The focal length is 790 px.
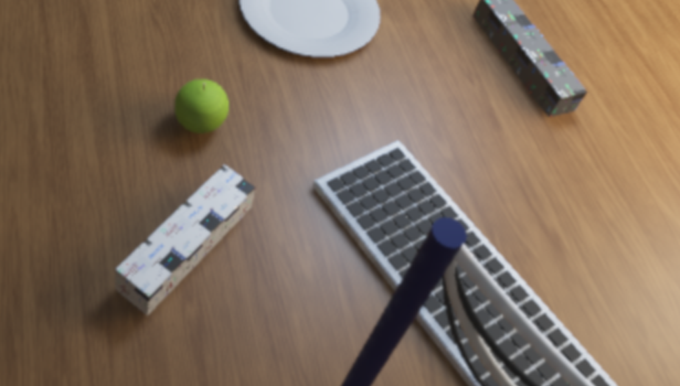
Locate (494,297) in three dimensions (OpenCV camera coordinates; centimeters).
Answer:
(8.6, 5.8, 47.3)

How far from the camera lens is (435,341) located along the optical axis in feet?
2.798

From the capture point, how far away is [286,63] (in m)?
1.037

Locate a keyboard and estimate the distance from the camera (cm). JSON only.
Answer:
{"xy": [390, 236], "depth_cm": 90.2}

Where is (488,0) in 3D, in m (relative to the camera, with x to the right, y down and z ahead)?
(0.211, -0.275, 1.135)

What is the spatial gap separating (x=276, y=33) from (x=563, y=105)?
38.9cm

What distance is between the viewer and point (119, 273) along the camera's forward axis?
2.530 feet

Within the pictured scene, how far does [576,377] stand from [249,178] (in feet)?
1.616

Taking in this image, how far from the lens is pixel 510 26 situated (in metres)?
1.112

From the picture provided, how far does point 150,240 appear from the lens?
0.797 metres

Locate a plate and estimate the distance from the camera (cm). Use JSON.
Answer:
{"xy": [309, 8], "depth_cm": 110.3}

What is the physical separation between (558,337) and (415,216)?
7.50 inches

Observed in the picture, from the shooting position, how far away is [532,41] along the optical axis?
3.619 ft

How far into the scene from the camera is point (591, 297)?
93.5 cm

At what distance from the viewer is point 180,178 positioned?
2.947ft

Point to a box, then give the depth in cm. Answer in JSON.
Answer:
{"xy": [529, 53], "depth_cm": 108.6}
